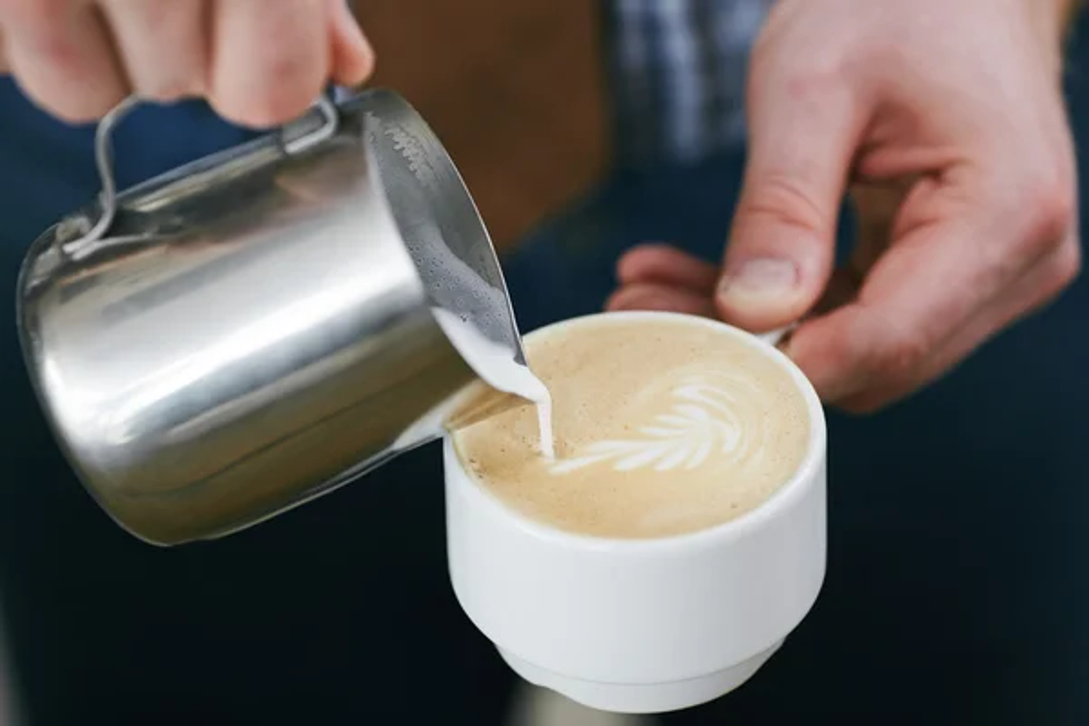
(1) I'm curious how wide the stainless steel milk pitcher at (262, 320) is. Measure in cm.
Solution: 9.4 centimetres
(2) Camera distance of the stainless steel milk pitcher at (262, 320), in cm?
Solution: 42.6 centimetres
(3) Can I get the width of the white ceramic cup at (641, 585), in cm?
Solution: 8.2 centimetres
